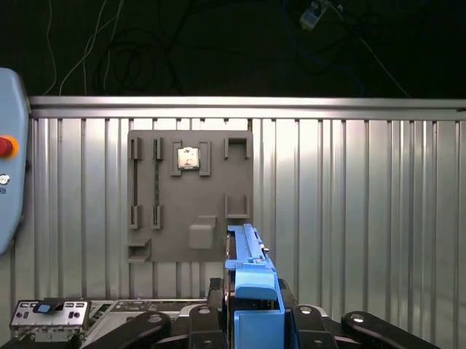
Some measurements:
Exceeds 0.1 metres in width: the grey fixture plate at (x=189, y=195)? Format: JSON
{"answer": true}
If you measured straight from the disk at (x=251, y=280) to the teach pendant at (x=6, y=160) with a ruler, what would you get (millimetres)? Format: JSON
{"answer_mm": 484}
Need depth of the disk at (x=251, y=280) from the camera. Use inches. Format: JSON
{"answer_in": 4.9}
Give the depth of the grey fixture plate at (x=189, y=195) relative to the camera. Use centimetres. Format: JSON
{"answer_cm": 47.4}
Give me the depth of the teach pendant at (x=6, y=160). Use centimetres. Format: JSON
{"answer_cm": 44.1}
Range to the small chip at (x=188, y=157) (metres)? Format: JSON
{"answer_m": 0.462}
